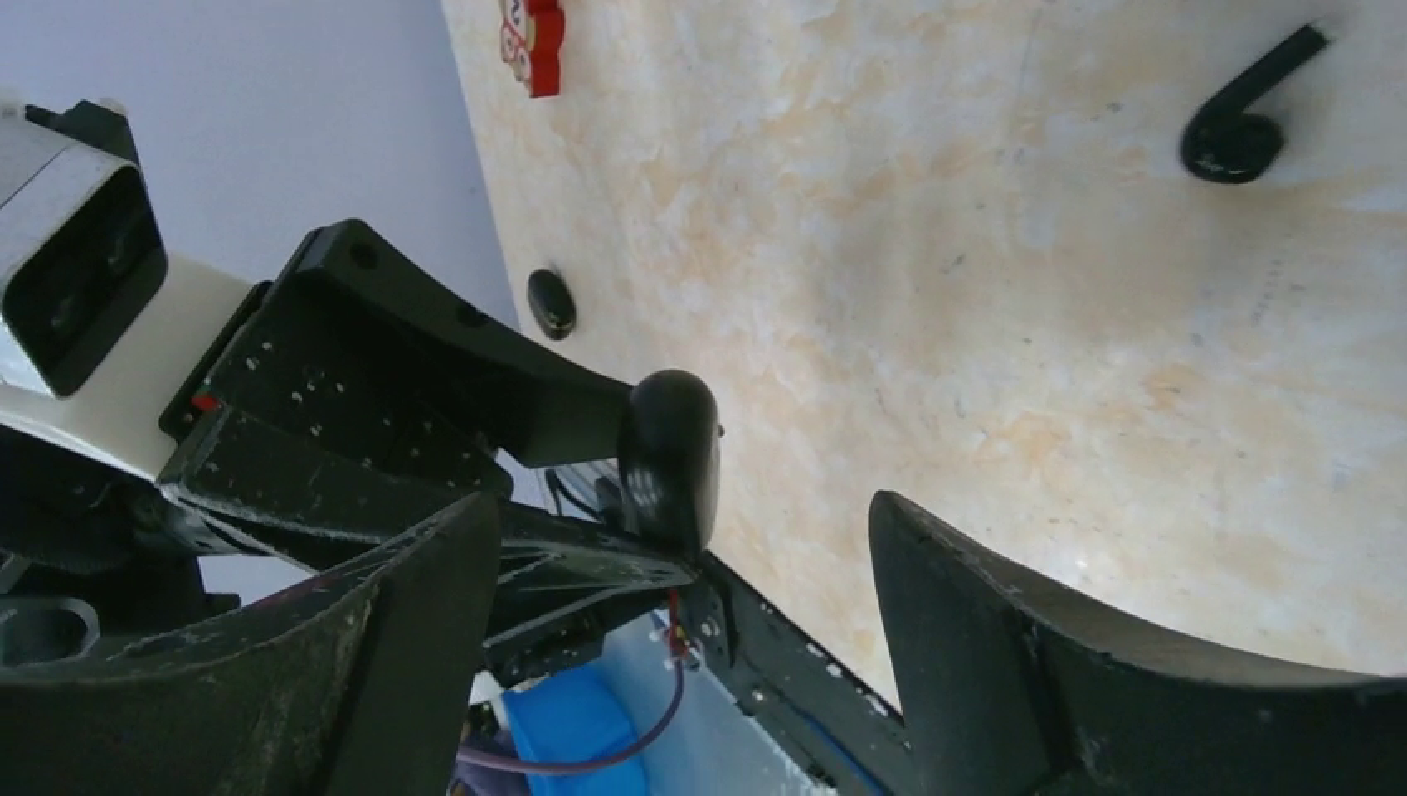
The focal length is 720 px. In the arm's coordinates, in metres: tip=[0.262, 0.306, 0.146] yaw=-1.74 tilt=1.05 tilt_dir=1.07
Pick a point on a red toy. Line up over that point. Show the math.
Red toy: pixel (535, 32)
Where the gripper would land: (1072, 349)
Offset right in the image ≈ -0.338 m
Offset up in the image ≈ 0.053 m
Image right, in the arm's axes = (cos(yaw), sin(yaw)) = (cos(-1.74), sin(-1.74)) = (-0.168, -0.986)
Image up, in the arm's axes = (-sin(yaw), cos(yaw)) = (0.986, -0.168)
Move = offset right · image right + offset up · image up = -0.338 · (-0.168, -0.986) + 0.053 · (0.986, -0.168) = (0.109, 0.324) m
New position = tip + move = (0.262, 0.306) + (0.109, 0.324) = (0.371, 0.630) m
Distance to move = √(0.109² + 0.324²) = 0.342 m
Lined up before moving (within 0.02 m)? 0.342 ≥ 0.02, so no
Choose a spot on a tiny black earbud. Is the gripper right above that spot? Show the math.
Tiny black earbud: pixel (1233, 140)
Where the gripper would land: (1072, 349)
Offset right in the image ≈ 0.027 m
Offset up in the image ≈ 0.064 m
Image right, in the arm's axes = (cos(yaw), sin(yaw)) = (cos(-1.74), sin(-1.74)) = (-0.168, -0.986)
Image up, in the arm's axes = (-sin(yaw), cos(yaw)) = (0.986, -0.168)
Move = offset right · image right + offset up · image up = 0.027 · (-0.168, -0.986) + 0.064 · (0.986, -0.168) = (0.059, -0.037) m
New position = tip + move = (0.262, 0.306) + (0.059, -0.037) = (0.321, 0.269) m
Distance to move = √(0.059² + (-0.037)²) = 0.070 m
Lined up (within 0.02 m)? 0.070 ≥ 0.02, so no
